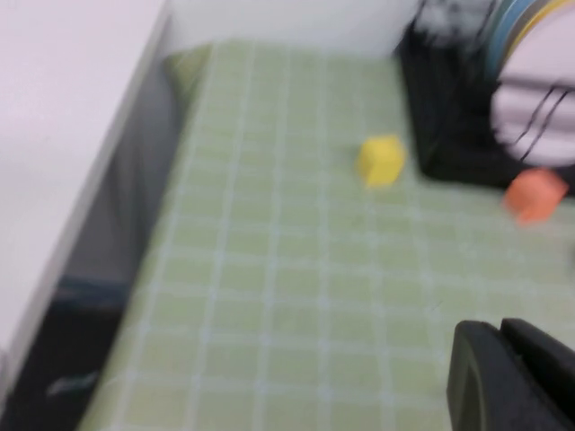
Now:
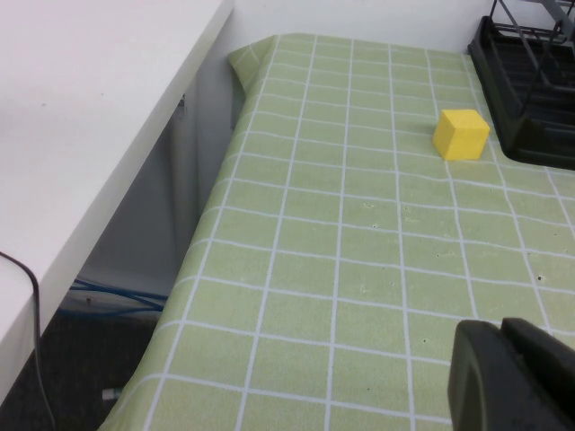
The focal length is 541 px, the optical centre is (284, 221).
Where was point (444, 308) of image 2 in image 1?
[356, 339]
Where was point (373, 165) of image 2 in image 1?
[302, 195]
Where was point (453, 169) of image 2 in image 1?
[373, 195]
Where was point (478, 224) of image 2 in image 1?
[390, 254]
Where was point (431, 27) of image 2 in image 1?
[360, 38]
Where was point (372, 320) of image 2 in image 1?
[296, 355]
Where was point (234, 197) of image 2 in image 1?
[176, 237]
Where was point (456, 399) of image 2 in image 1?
on the gripper
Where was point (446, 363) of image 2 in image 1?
[356, 391]
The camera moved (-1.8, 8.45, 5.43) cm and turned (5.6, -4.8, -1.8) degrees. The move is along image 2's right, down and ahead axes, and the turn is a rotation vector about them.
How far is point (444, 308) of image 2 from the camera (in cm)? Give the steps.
In image 1: (356, 339)
Lens distortion: small
Without the rotation = (356, 339) rotated by (-5.6, 4.8, 1.8) degrees = (401, 401)
Disparity in y = 401 - 308 = 93 px
Pixels from centre = 401 - 221 = 180 px
Depth = (focal length * move down - pixels from centre * move ahead) / disparity = (541 * 8.45 - 180 * 5.43) / 93 = (4571.45 - 977.4) / 93 = 3594.05 / 93 = 38.6 cm
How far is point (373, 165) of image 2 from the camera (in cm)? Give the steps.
In image 1: (302, 195)
Lens distortion: small
Without the rotation = (302, 195) rotated by (-5.6, 4.8, 1.8) degrees = (348, 249)
Disparity in y = 249 - 165 = 84 px
Pixels from centre = 249 - 221 = 28 px
Depth = (focal length * move down - pixels from centre * move ahead) / disparity = (541 * 8.45 - 28 * 5.43) / 84 = (4571.45 - 152.04) / 84 = 4419.41 / 84 = 52.6 cm
